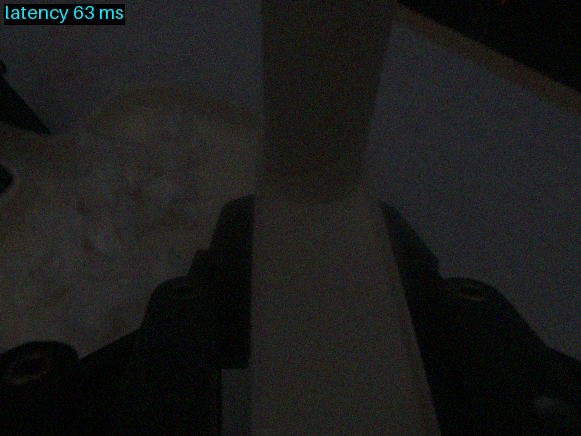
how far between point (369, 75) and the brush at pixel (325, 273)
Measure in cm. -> ~4.0 centimeters
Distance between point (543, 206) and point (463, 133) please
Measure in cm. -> ~7.6 centimeters
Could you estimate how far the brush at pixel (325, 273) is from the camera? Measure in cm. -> ~8.0 centimeters
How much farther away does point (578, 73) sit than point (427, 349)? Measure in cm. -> ~137.9 centimeters
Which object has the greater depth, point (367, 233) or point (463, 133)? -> point (463, 133)
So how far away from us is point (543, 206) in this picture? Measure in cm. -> ~25.4 centimeters
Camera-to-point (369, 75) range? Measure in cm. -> ~7.9 centimeters
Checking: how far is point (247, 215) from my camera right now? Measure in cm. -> ~9.7 centimeters
